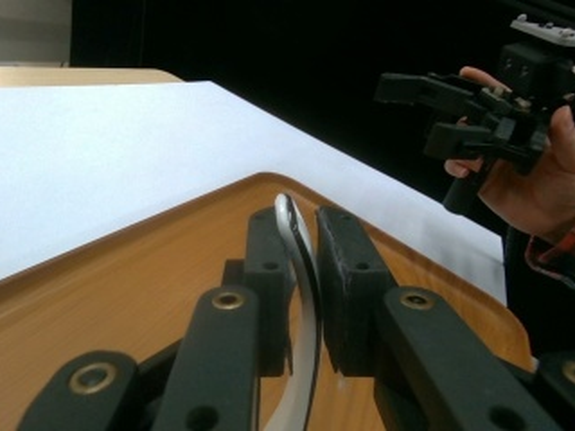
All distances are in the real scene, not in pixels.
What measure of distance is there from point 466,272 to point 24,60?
164.6cm

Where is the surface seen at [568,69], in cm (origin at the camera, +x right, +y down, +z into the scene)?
(20.1, -10.5, 29.1)

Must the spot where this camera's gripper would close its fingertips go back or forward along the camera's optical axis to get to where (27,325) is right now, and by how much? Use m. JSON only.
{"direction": "forward", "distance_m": 0.054}

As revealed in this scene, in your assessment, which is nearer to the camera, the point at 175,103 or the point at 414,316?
the point at 414,316

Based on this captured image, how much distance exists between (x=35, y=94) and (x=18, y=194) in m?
0.177

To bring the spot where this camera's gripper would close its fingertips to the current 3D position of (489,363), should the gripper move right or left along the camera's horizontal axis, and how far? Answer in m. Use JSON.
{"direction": "right", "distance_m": 0.024}

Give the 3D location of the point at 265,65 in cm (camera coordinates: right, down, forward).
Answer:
(-7.3, -48.0, 124.5)

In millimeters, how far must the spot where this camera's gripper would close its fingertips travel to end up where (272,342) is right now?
43

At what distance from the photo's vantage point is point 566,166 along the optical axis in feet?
1.040

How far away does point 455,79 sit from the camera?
1.174 feet

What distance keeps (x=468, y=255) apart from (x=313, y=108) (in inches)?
34.60

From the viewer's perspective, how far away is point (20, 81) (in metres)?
0.409

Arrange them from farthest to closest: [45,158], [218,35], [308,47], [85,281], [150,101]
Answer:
[218,35] > [308,47] > [150,101] > [45,158] > [85,281]

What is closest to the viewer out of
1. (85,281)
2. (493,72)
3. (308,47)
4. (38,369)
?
(38,369)

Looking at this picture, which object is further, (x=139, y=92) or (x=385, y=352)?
(x=139, y=92)

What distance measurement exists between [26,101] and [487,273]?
0.485 meters

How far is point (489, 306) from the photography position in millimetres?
343

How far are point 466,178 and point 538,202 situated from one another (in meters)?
0.061

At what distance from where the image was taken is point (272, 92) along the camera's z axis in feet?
4.148

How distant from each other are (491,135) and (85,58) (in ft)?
4.294

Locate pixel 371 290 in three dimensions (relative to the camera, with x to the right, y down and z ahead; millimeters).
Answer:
(15, 14, 73)

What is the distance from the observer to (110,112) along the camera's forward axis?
1.295 ft

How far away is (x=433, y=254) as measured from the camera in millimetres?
405

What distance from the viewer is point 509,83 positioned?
32.5 centimetres

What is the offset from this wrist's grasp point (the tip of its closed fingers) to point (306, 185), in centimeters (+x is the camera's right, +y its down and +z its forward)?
(1.6, -3.7, 27.6)

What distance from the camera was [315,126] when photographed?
1.236 meters

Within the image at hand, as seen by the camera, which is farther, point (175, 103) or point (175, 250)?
point (175, 103)
